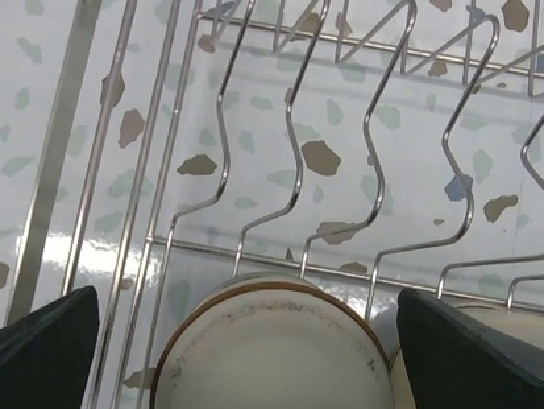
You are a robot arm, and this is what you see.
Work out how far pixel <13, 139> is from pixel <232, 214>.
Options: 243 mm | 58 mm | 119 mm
119 mm
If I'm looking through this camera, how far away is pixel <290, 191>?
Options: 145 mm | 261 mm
261 mm
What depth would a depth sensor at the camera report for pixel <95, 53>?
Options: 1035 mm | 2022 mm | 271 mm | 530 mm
271 mm
